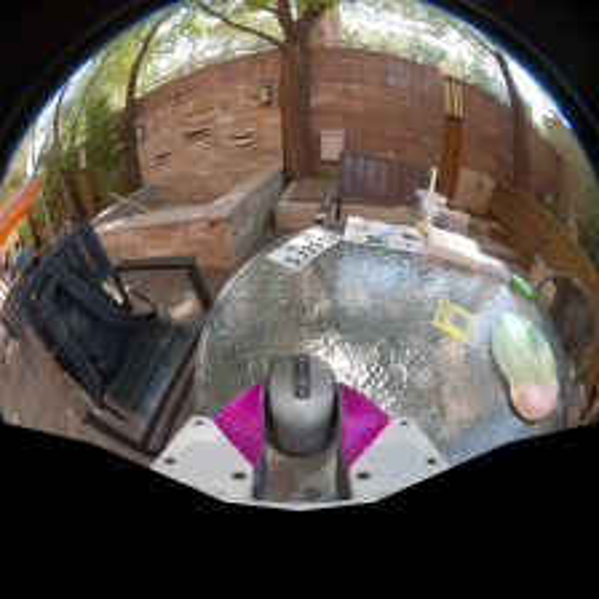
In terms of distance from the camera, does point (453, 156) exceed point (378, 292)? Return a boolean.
true

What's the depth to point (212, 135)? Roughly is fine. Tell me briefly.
8 ft from the camera.

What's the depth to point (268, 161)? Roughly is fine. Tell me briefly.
Depth: 9 ft.

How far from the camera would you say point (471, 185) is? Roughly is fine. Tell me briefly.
Maybe 8 ft.

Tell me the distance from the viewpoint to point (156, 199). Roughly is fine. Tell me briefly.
Roughly 11 ft.

